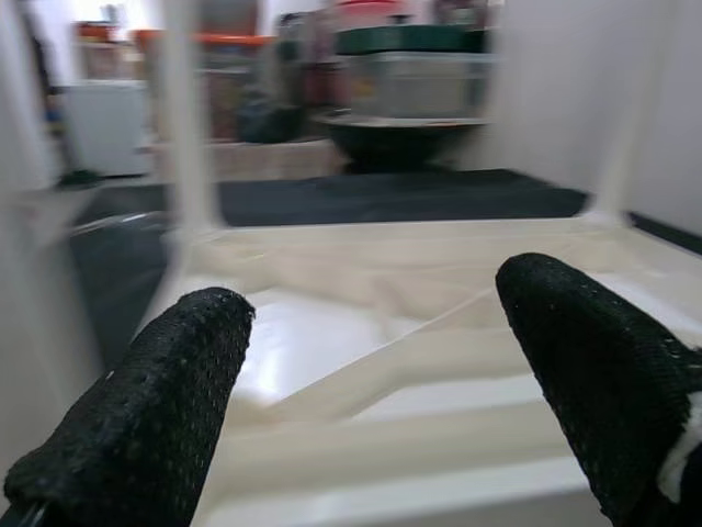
camera depth of the surface at (375, 80) - 97 cm.
the surface at (494, 19) distance from the surface at (127, 298) - 94 cm.
depth at the surface at (569, 296) - 8 cm.
sensor-to-surface at (127, 298) distance - 39 cm.
the surface at (494, 19) depth value - 96 cm.
distance the surface at (592, 434) to the surface at (569, 296) - 2 cm.
the surface at (590, 303) camera range - 8 cm.
